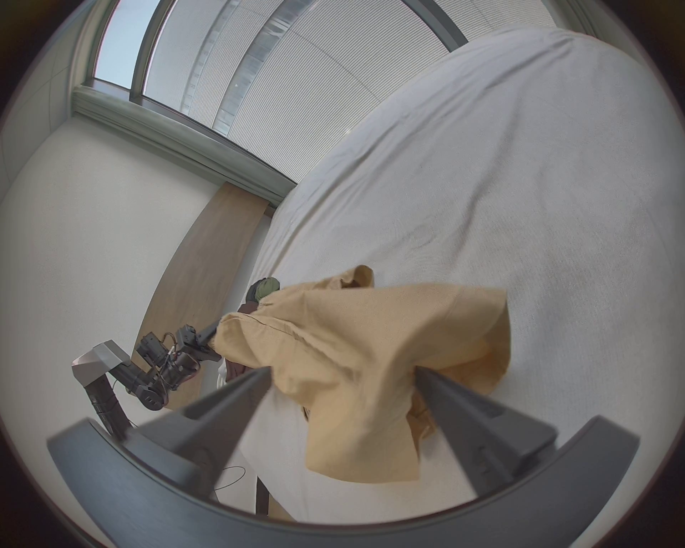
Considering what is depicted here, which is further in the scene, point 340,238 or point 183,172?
point 183,172

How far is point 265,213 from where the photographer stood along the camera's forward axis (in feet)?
4.565

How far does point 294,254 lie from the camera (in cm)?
59.5

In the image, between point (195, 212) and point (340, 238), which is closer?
point (340, 238)

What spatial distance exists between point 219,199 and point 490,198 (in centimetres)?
149.5

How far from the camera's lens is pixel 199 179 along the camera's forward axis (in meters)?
1.133

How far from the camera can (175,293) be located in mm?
792

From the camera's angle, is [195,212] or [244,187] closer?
[195,212]

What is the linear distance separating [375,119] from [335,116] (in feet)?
1.553

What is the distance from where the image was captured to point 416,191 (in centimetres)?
27.4

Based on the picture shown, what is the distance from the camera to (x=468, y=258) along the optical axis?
0.172 metres

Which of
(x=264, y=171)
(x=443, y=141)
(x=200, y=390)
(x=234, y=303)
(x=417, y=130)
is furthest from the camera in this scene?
(x=264, y=171)

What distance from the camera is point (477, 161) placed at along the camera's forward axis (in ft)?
0.650

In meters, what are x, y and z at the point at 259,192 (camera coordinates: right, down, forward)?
(-0.626, -0.625, 1.273)

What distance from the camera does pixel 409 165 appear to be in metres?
0.317

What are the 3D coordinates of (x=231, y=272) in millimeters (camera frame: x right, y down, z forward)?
(-683, -11, 1041)

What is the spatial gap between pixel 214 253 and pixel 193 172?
0.764 metres

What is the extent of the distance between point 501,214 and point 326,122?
1.219 meters

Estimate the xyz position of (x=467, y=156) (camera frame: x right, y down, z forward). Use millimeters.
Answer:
(187, -175, 215)

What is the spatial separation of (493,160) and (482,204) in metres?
0.078

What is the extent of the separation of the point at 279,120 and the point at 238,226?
2.491ft

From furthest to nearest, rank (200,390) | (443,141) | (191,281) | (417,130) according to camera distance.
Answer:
(191,281), (200,390), (417,130), (443,141)

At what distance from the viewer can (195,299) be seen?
2.803 ft
